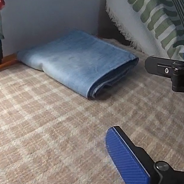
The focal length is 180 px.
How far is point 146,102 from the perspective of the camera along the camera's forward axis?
1.281ft

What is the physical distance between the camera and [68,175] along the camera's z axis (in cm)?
23.0

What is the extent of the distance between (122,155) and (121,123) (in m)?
0.241

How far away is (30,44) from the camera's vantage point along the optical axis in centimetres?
55.9

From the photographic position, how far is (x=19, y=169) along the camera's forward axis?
0.220 m

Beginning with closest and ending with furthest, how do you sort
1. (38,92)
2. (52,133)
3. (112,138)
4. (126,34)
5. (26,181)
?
1. (112,138)
2. (26,181)
3. (52,133)
4. (38,92)
5. (126,34)

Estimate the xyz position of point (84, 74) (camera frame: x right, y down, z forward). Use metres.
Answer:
(-0.017, -0.037, 0.390)

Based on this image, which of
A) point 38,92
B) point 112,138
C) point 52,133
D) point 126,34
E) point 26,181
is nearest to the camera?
point 112,138

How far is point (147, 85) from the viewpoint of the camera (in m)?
0.452

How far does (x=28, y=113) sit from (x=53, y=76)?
0.398 feet

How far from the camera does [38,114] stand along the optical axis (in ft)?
1.043

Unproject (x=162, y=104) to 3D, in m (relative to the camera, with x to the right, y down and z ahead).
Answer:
(0.162, 0.031, 0.391)

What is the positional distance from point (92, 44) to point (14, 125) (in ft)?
1.106

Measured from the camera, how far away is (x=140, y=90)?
1.394 feet

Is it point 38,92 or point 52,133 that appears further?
point 38,92

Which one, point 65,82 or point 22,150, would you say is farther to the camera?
point 65,82

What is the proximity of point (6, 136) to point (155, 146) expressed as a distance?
9.72 inches

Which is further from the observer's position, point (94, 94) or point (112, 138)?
point (94, 94)

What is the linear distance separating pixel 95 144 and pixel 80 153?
29mm

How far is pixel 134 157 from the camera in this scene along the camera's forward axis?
0.084 metres

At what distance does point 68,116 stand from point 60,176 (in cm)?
12.2

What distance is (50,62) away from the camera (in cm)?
42.2

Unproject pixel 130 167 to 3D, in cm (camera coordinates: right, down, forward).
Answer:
(2.1, 3.7, 8.5)
